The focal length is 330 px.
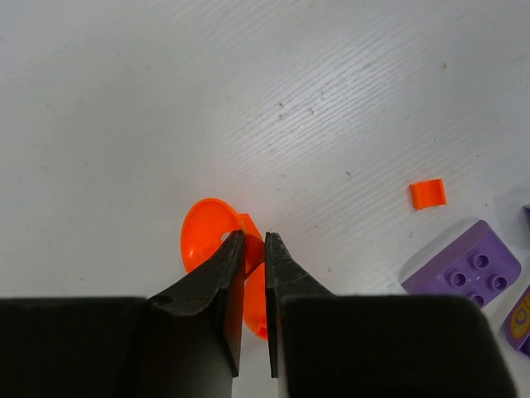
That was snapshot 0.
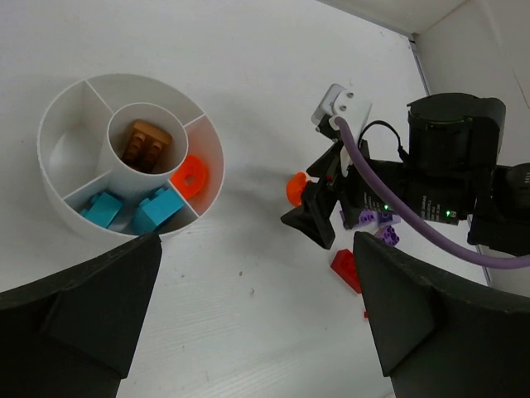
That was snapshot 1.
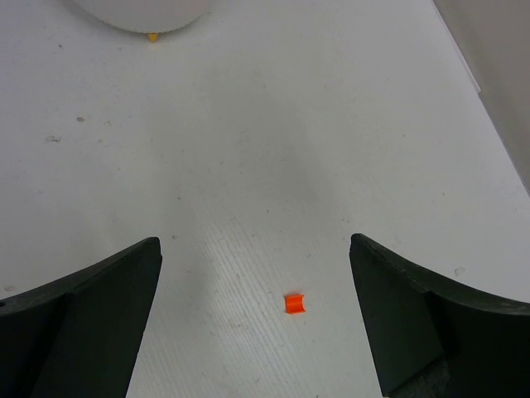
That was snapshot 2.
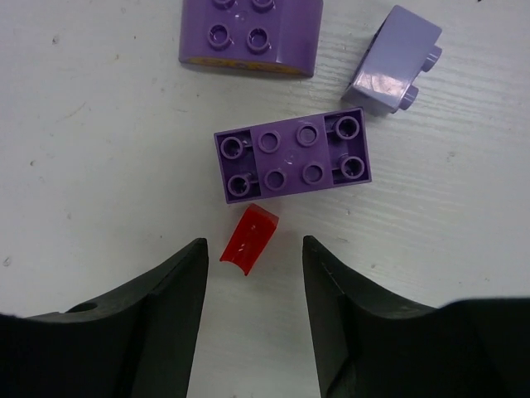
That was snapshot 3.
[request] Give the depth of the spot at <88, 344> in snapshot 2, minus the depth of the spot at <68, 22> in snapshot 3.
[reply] -6.7 centimeters
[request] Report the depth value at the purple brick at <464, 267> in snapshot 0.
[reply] Roughly 18.0 centimeters
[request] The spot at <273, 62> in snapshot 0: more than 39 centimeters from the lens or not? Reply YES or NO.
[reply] NO
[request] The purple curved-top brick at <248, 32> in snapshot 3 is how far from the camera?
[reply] Roughly 12.8 centimeters
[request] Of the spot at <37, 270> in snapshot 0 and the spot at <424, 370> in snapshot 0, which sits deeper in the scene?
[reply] The spot at <37, 270> in snapshot 0
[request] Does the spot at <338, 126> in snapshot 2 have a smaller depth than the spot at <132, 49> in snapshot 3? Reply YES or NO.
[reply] NO
